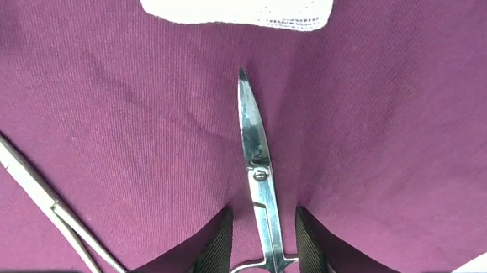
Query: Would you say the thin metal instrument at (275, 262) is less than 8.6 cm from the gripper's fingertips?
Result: yes
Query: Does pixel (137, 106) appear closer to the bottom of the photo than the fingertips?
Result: no
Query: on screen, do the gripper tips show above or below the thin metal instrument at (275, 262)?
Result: above
